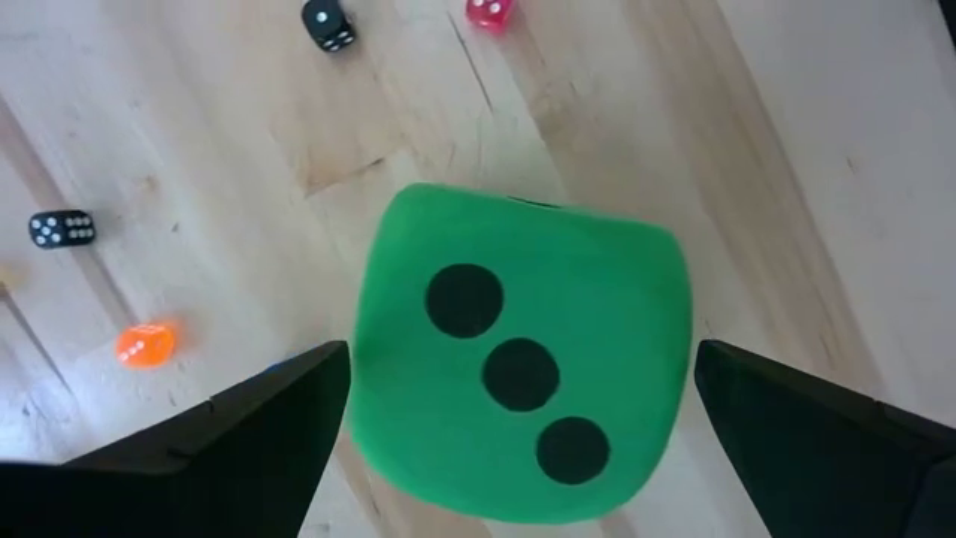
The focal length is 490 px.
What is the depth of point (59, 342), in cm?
19.8
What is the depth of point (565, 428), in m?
0.110
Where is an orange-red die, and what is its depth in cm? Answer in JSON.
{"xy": [147, 341], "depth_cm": 18.4}
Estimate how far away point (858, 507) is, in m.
0.068
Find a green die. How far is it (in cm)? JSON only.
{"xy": [523, 338], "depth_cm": 10.7}
